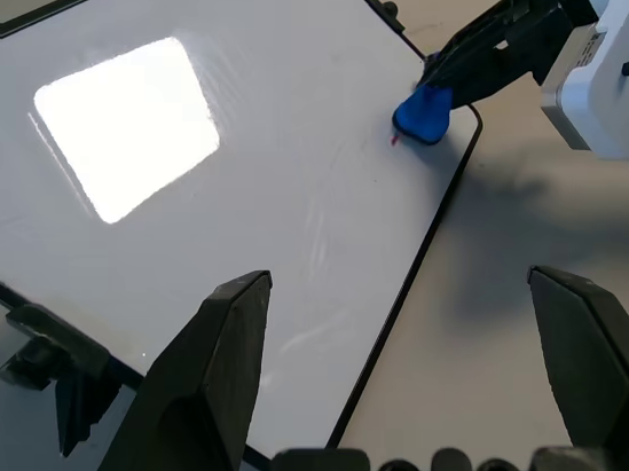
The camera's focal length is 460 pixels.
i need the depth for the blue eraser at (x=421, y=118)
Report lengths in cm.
29.6 cm

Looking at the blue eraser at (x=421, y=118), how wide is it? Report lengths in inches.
1.4 in

